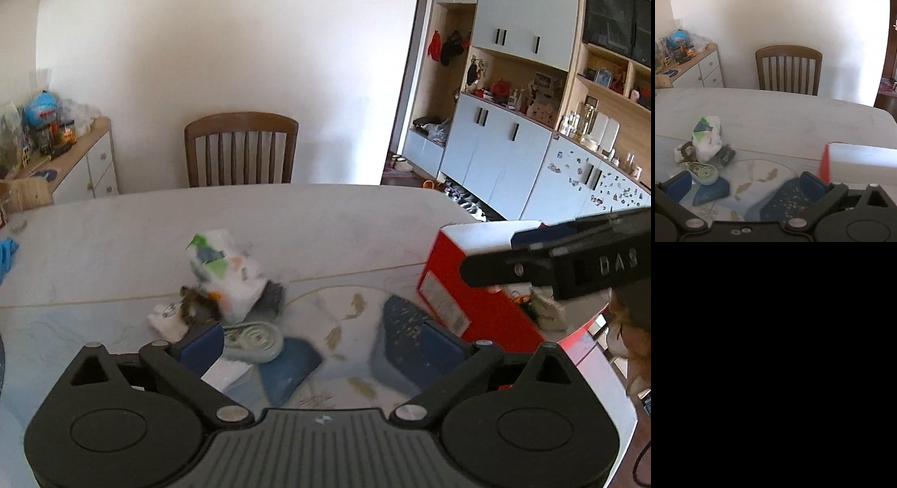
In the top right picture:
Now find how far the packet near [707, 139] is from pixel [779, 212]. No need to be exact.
22 cm
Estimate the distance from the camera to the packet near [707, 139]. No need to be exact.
37 cm
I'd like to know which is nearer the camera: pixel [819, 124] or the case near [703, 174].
The case near [703, 174]
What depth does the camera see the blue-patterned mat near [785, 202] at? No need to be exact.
32 cm
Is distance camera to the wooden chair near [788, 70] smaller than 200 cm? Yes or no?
Yes
